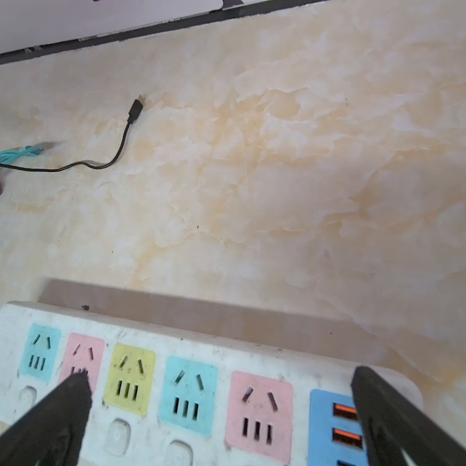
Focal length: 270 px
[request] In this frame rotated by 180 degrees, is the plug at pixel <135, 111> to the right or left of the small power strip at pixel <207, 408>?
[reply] right
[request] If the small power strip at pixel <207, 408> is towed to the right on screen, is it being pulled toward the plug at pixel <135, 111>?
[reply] no
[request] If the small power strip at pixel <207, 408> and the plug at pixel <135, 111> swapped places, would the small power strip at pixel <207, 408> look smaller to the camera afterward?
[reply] yes
